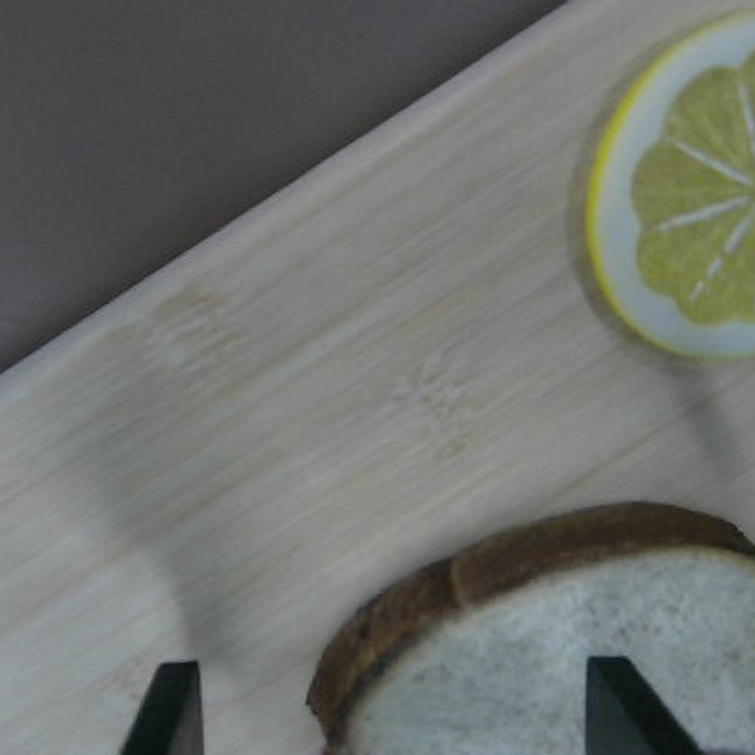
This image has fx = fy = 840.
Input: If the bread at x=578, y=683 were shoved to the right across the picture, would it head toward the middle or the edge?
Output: the edge
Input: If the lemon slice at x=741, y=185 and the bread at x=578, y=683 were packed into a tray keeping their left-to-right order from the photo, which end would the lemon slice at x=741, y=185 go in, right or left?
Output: right
